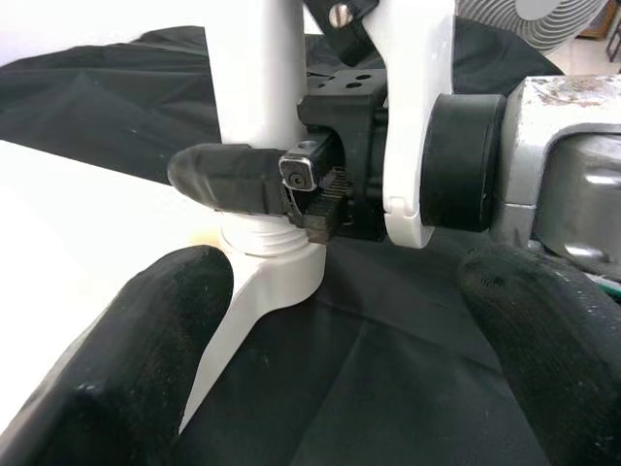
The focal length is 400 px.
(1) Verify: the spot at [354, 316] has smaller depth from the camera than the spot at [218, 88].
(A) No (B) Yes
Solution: A
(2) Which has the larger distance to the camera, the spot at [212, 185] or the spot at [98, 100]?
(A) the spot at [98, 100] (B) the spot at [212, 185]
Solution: A
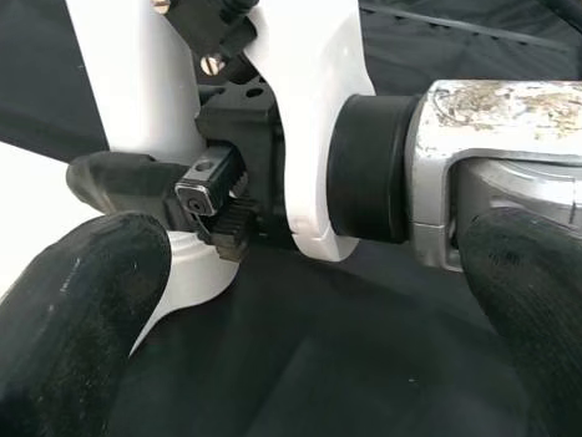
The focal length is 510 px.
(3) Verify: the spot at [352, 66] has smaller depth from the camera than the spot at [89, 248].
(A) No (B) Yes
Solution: A
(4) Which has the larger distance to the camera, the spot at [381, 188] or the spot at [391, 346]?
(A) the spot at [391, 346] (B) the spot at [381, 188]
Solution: A
